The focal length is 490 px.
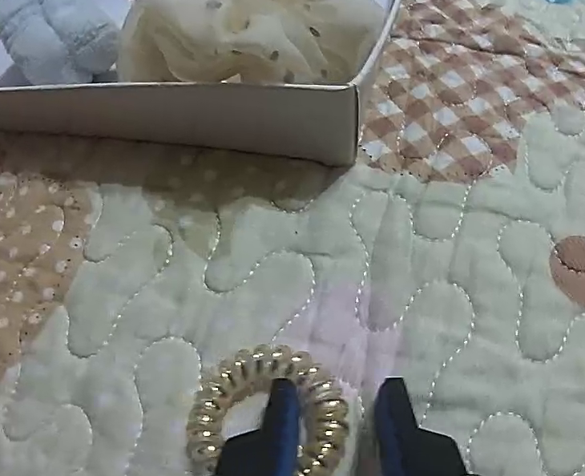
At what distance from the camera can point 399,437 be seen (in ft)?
0.31

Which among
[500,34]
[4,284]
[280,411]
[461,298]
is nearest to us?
[280,411]

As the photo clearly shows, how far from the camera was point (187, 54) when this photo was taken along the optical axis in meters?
0.15

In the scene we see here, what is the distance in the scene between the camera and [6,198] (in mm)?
181

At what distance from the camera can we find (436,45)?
20.3cm

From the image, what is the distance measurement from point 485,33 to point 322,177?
117 millimetres

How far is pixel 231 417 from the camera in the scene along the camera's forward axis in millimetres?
127

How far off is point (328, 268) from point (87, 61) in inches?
5.34

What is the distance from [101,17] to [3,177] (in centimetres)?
8.0

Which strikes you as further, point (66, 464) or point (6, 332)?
point (6, 332)

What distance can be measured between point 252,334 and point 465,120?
0.11 metres

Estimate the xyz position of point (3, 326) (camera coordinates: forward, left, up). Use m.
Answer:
(0.150, 0.101, -0.029)

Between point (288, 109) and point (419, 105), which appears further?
point (419, 105)

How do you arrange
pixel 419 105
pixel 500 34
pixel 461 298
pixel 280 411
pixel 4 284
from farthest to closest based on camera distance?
pixel 500 34 > pixel 419 105 > pixel 4 284 > pixel 461 298 > pixel 280 411

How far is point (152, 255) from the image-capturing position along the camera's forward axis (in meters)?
0.16

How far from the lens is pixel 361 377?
0.13m

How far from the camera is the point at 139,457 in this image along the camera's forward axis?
0.12m

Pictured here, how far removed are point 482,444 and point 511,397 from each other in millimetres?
16

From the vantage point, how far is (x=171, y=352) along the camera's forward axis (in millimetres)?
139

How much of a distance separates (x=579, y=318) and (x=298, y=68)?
0.373 ft

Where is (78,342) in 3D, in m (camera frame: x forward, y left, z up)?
(0.144, 0.068, -0.032)

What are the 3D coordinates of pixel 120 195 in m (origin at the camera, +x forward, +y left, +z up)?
(0.174, 0.063, 0.016)

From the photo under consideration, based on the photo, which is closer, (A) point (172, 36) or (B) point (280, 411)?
(B) point (280, 411)
